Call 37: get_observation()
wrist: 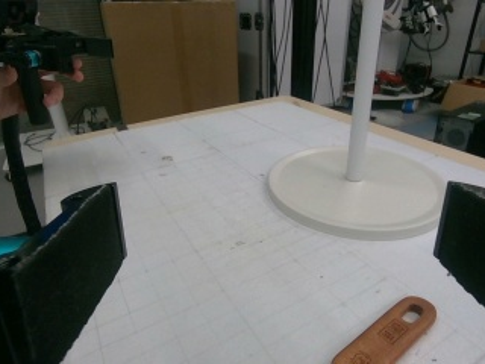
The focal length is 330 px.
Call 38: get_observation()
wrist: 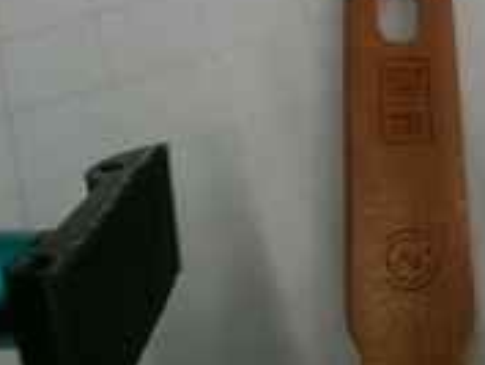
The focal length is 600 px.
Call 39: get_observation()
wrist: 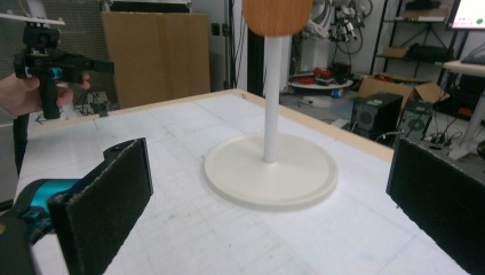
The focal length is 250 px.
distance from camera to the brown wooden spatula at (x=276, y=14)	0.28m
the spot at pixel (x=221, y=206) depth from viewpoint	0.31m
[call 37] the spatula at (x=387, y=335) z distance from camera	0.21m
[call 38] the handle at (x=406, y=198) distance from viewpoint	0.12m
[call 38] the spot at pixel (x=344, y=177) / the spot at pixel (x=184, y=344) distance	0.05m
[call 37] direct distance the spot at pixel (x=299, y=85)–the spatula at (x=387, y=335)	1.42m
